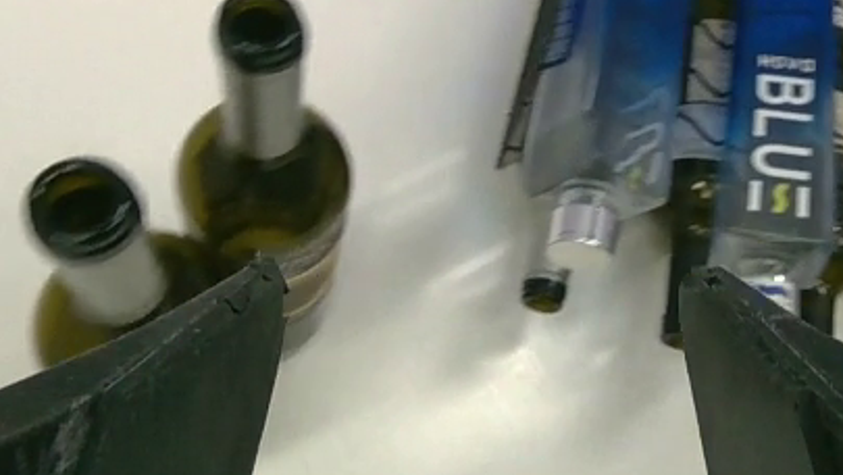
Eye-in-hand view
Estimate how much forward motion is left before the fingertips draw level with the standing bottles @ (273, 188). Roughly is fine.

13 centimeters

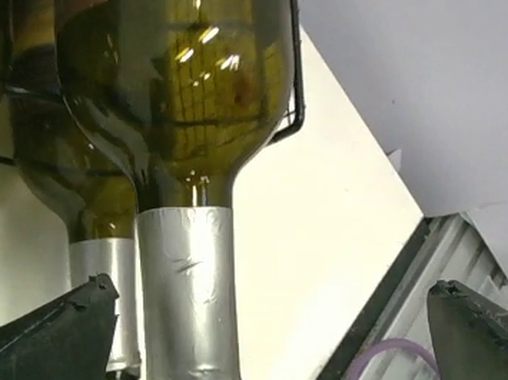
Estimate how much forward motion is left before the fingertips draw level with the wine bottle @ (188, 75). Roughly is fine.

4 centimeters

